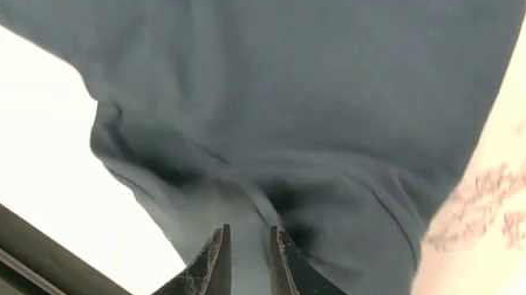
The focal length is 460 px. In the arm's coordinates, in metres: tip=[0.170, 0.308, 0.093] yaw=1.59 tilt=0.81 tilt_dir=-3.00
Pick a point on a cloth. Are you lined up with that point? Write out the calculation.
Cloth: at (289, 59)
Spot straight below the gripper: (269, 211)
Gap right in the picture ~ 0.009 m
Gap up in the picture ~ 0.073 m
Picture right, in the arm's axes = (cos(yaw), sin(yaw)) = (cos(1.59), sin(1.59)) = (-0.019, 1.000)
Picture up, in the arm's axes = (-sin(yaw), cos(yaw)) = (-1.000, -0.019)
Move = gap right * picture right + gap up * picture up = 0.009 * (-0.019, 1.000) + 0.073 * (-1.000, -0.019) = (-0.073, 0.008) m
Goal = tip + move = (0.170, 0.308) + (-0.073, 0.008) = (0.097, 0.316) m
Distance to move = sqrt((-0.073)**2 + 0.008**2) = 0.073 m
Lined up (within 0.02 m)? 0.073 >= 0.02, so no
